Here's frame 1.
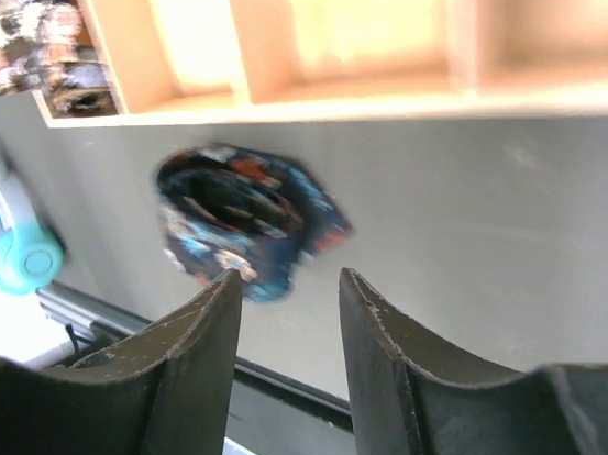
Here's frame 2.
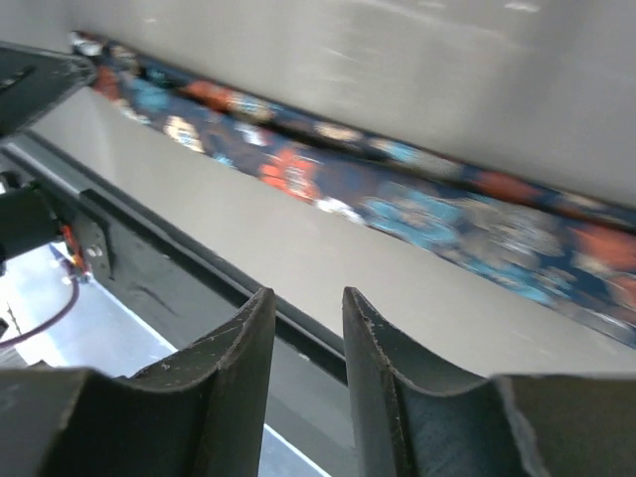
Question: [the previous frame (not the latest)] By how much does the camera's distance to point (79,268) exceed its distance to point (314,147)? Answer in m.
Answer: 0.327 m

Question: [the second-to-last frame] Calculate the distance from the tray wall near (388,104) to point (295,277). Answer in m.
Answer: 0.188 m

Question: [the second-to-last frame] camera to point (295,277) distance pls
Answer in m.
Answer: 0.334 m

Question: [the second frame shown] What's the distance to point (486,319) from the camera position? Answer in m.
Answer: 0.185 m

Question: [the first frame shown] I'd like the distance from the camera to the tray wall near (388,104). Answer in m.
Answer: 0.173 m

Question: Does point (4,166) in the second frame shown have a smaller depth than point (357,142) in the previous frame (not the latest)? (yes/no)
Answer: no

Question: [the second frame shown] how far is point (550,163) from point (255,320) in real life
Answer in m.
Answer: 0.118 m

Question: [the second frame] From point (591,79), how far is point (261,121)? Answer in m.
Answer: 0.141 m

